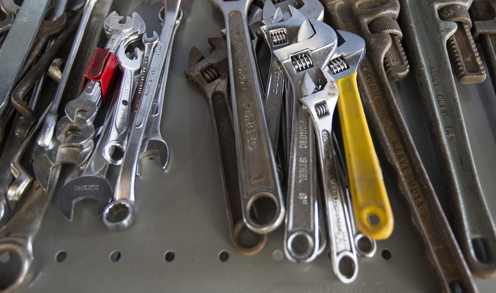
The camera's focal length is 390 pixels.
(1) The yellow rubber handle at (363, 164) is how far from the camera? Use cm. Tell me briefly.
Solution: 27.8 centimetres from the camera.
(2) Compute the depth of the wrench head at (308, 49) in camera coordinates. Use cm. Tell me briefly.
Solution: About 33.4 centimetres from the camera.
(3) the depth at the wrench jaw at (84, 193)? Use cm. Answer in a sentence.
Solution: The wrench jaw at (84, 193) sits about 30.8 centimetres away.
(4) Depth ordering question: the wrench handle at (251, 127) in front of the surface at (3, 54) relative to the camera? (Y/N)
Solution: Y.
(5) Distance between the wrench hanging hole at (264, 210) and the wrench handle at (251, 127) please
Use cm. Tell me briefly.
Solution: Looks like 6.5 centimetres.
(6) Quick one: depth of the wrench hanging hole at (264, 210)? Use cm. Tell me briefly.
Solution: Roughly 30.4 centimetres.
